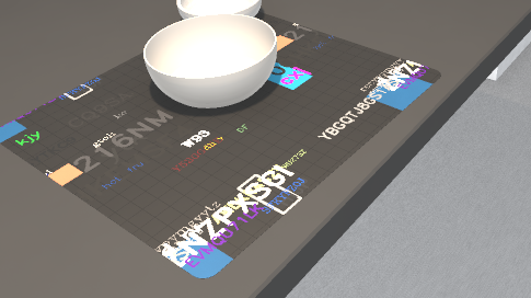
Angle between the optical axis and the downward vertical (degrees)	52°
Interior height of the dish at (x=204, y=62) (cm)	3 cm
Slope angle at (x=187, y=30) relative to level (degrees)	84°
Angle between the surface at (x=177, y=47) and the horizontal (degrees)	68°
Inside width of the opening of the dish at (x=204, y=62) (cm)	11 cm
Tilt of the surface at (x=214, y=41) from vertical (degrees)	26°
